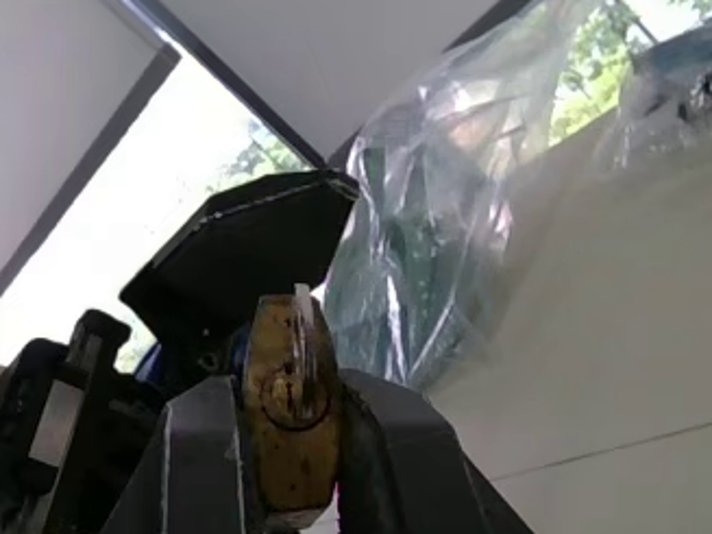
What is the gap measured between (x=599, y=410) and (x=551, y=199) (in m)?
0.22

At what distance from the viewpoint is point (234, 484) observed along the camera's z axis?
7.1 cm

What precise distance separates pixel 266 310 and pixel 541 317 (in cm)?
43.3

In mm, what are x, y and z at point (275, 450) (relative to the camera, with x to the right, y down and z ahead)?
(-9, 20, 91)

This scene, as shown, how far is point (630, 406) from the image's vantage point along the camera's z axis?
15.57 inches

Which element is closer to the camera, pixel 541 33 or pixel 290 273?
pixel 290 273

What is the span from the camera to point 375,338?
0.58 meters

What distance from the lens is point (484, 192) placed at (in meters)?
0.61

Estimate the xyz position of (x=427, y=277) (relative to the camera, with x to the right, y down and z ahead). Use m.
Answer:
(0.045, 0.008, 0.579)

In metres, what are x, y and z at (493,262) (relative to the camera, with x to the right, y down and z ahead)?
(0.088, -0.002, 0.589)

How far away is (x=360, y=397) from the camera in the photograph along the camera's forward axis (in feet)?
0.29

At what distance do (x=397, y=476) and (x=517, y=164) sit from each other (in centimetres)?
55.9

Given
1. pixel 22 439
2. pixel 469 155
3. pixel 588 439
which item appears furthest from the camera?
pixel 469 155

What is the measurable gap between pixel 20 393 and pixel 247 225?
0.209 ft

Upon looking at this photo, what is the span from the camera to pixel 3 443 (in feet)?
0.56

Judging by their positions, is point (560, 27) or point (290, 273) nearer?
point (290, 273)

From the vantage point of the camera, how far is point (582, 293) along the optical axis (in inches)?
19.87

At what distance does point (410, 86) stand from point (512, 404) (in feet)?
0.96

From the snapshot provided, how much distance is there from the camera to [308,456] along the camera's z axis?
0.09 meters

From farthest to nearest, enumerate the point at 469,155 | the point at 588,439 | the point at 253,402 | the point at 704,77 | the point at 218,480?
the point at 469,155 > the point at 704,77 > the point at 588,439 > the point at 253,402 > the point at 218,480

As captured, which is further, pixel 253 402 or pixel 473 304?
pixel 473 304

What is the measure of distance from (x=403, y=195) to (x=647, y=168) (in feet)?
0.55

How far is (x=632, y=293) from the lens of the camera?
0.47 m
